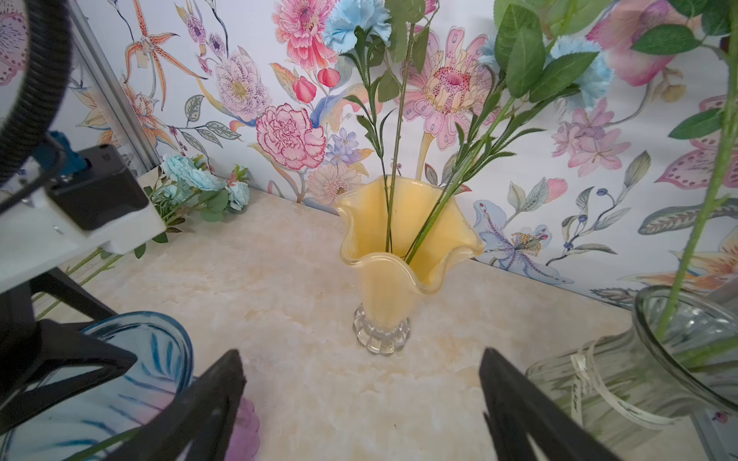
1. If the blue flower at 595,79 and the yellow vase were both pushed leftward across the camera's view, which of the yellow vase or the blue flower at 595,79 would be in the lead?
the yellow vase
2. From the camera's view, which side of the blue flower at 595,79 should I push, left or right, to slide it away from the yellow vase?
left
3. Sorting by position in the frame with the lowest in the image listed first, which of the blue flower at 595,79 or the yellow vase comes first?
the yellow vase
